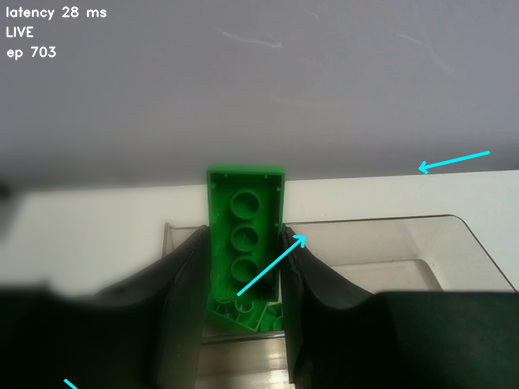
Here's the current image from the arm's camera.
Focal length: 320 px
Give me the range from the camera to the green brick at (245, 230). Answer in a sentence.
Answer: The green brick at (245, 230) is at a depth of 0.137m.
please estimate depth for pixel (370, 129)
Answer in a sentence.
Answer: Pixel (370, 129) is at a depth of 0.366m.
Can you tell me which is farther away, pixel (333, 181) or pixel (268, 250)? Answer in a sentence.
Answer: Of the two, pixel (333, 181) and pixel (268, 250), the farther is pixel (333, 181).
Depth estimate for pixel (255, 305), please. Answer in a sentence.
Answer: Seen from the camera, pixel (255, 305) lies at a depth of 0.219m.
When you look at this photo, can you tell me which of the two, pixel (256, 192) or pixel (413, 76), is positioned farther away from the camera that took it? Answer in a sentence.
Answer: Depth comparison of pixel (256, 192) and pixel (413, 76): the farther is pixel (413, 76).
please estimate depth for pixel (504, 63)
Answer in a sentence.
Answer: The z-distance from the camera to pixel (504, 63) is 0.332m.
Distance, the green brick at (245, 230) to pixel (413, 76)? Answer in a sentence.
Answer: As the crow flies, the green brick at (245, 230) to pixel (413, 76) is 0.288m.
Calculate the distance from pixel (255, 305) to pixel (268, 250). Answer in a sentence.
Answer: distance from pixel (255, 305) to pixel (268, 250) is roughly 0.094m
